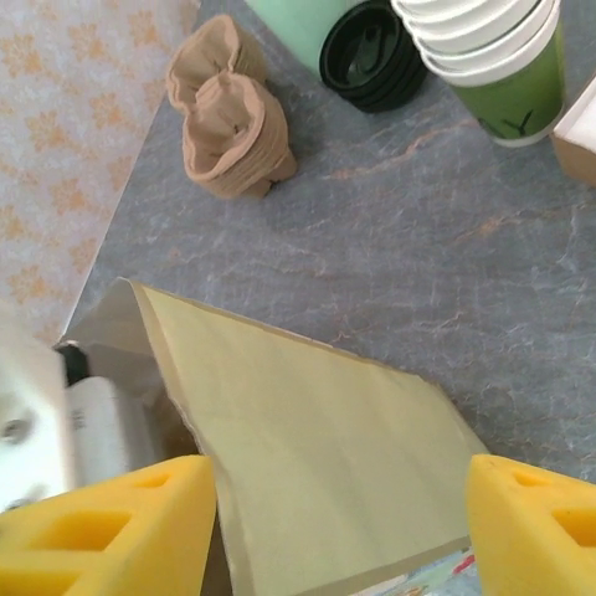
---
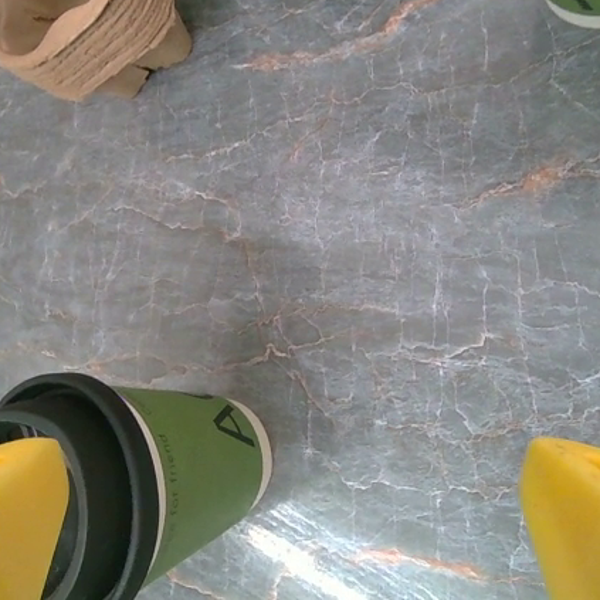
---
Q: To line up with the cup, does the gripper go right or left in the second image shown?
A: left
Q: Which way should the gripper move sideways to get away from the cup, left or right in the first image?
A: left
